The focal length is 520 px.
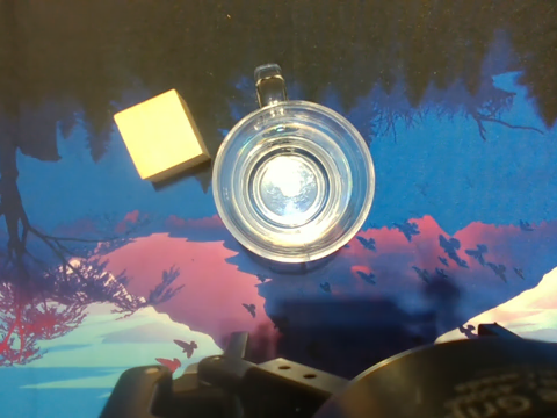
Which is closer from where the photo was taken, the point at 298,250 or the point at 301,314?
the point at 298,250

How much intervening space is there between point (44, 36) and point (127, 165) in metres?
0.12

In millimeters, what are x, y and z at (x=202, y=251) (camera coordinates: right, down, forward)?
(-62, 34, 424)

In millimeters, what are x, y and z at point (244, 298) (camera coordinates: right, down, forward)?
(-28, 73, 425)

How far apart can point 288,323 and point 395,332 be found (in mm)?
87

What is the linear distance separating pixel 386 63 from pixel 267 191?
14.0cm

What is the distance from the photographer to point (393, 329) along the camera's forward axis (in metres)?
0.43

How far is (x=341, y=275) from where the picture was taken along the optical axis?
426mm

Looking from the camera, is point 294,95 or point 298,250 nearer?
point 298,250

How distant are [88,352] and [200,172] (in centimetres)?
17.1

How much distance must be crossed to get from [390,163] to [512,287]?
0.461ft

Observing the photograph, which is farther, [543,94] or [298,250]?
[543,94]

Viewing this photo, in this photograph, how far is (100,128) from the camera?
42.2 cm

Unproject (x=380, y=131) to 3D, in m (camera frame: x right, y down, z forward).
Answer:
(0.082, -0.062, 0.425)

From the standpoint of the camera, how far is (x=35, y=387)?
1.391ft

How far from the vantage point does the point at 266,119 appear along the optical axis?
0.31 metres

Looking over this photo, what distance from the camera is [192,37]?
16.60 inches

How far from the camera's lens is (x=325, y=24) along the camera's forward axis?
1.387ft

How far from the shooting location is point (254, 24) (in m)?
0.42

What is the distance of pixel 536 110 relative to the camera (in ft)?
1.40

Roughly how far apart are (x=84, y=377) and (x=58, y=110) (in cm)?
21.6
